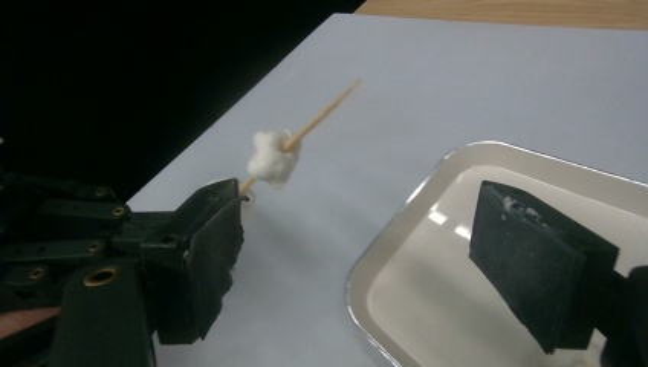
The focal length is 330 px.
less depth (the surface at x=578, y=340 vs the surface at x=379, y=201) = The surface at x=578, y=340
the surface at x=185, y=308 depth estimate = 6.7 cm
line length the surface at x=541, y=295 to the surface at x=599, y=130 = 19.9 cm
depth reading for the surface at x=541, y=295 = 7.3 cm
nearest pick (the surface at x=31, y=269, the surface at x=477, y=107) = The surface at x=31, y=269
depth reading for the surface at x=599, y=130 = 21.2 cm
